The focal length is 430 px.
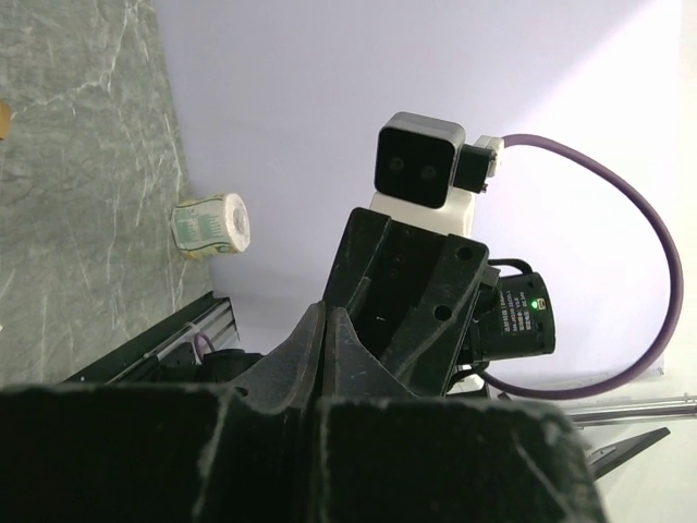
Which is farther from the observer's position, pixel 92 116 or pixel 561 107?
pixel 561 107

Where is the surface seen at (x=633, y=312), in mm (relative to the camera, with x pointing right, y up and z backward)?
(531, -89, -783)

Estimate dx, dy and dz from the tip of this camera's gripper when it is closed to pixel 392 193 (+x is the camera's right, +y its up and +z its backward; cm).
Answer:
(3.2, 5.8, -9.1)

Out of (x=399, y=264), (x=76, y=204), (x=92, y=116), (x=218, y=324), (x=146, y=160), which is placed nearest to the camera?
(x=399, y=264)

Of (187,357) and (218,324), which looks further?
(218,324)

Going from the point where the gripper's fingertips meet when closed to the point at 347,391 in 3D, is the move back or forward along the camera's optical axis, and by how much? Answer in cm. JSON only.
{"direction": "back", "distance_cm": 7.2}

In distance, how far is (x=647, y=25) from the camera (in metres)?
0.66

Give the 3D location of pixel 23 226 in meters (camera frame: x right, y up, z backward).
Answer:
(-0.307, 0.036, -0.399)

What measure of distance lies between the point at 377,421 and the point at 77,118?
0.59 metres

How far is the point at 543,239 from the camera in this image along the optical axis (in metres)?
0.77

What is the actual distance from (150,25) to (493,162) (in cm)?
69.6

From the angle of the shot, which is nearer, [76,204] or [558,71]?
[76,204]

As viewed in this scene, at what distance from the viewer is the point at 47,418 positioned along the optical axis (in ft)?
0.11

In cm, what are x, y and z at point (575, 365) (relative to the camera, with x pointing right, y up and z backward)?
(44.2, -19.6, -81.8)

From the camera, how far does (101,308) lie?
490 mm

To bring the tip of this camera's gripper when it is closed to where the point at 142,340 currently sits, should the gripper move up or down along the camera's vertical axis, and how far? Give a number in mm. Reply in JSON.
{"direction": "down", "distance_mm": 84}

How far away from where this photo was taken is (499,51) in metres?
0.69

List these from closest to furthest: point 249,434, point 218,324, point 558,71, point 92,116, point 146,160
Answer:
point 249,434 < point 92,116 < point 146,160 < point 558,71 < point 218,324

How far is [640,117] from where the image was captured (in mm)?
691

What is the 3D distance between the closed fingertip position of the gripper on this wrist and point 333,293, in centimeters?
4.6

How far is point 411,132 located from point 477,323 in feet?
0.43

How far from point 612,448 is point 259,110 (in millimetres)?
843

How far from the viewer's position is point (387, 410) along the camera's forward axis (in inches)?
1.33

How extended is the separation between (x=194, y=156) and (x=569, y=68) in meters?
0.66

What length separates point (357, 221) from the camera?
8.55 inches

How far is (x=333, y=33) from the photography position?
71.7cm

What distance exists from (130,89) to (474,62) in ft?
1.76
